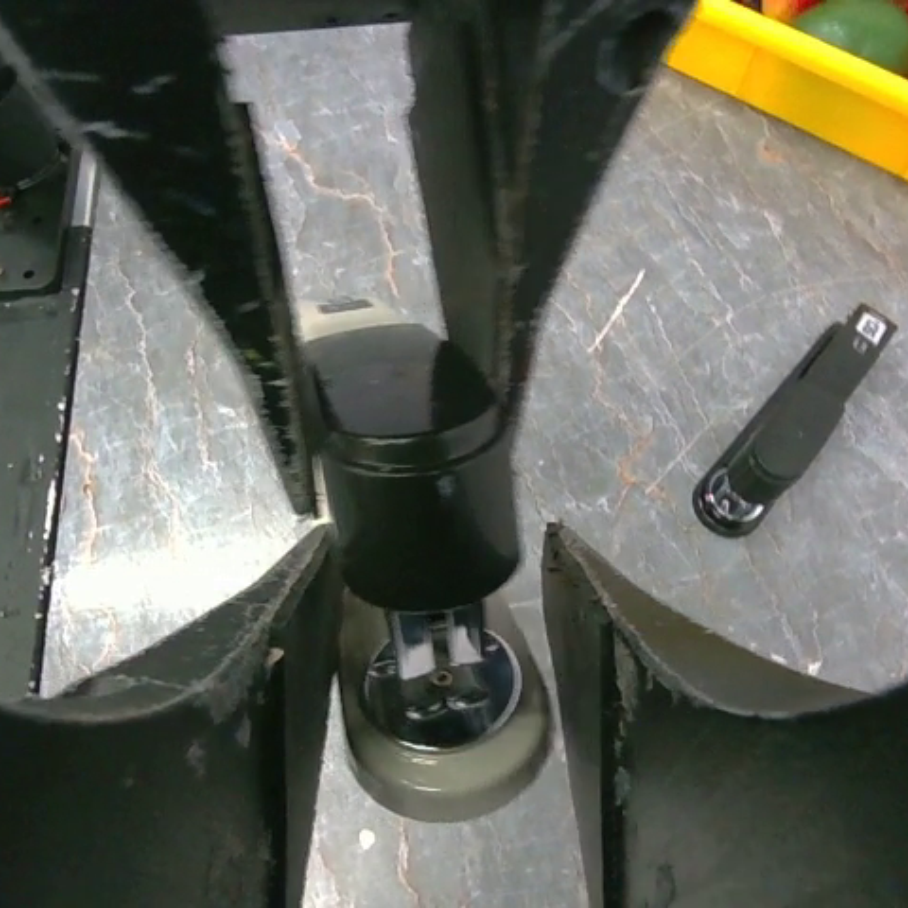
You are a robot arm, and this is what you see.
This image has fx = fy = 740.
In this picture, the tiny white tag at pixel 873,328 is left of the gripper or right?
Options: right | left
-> right
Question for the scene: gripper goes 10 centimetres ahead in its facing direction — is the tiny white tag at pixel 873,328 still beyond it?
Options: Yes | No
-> Yes
